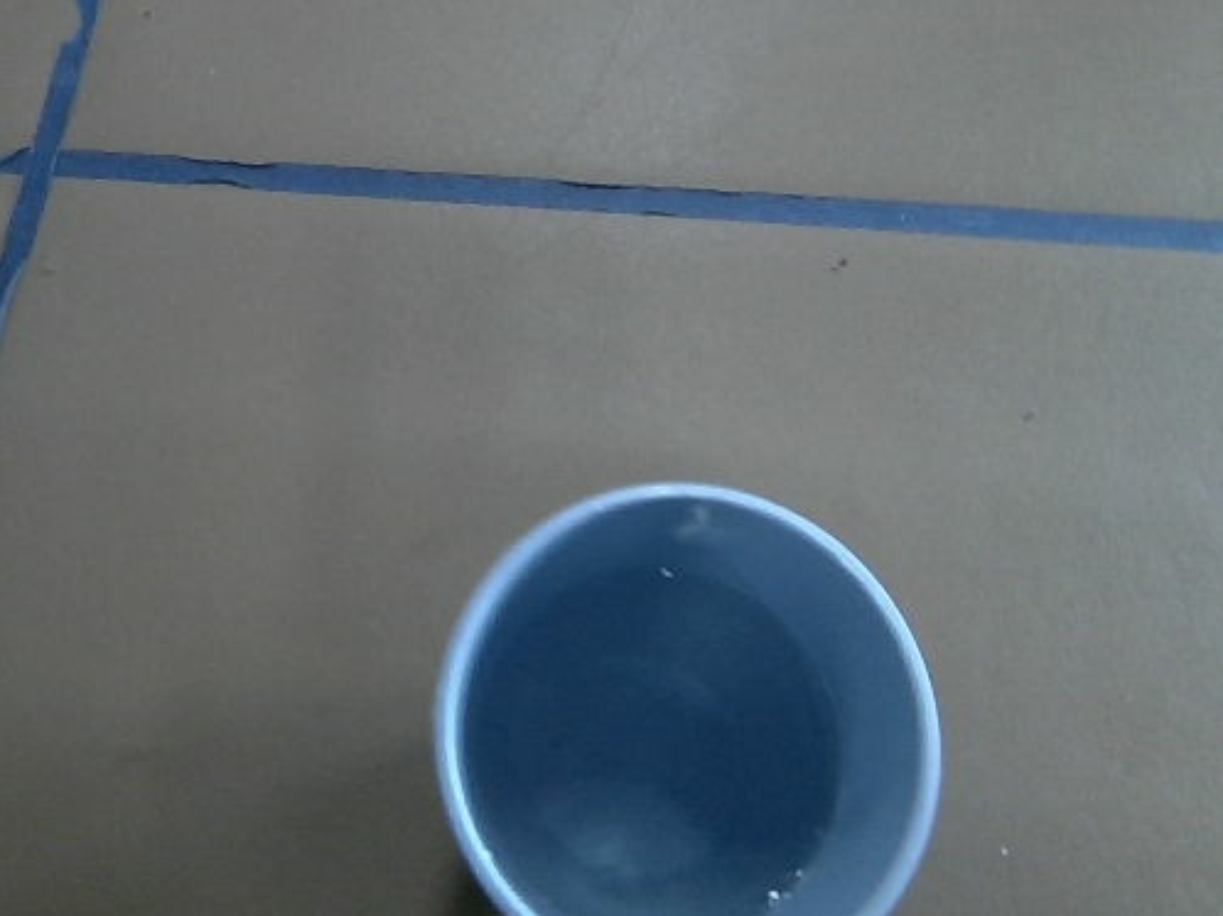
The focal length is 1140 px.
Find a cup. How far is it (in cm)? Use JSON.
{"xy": [691, 718], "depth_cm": 26.9}
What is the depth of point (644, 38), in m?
0.35
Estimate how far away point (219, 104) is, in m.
0.35
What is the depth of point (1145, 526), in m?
0.29
